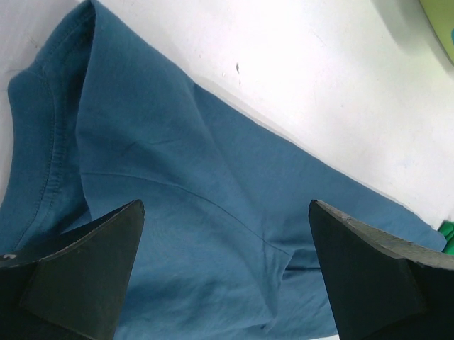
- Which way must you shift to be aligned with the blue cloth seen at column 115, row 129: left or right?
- Left.
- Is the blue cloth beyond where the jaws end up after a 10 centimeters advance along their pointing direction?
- No.
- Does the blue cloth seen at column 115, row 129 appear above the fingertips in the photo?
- Yes.
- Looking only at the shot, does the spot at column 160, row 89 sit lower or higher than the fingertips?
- Higher.
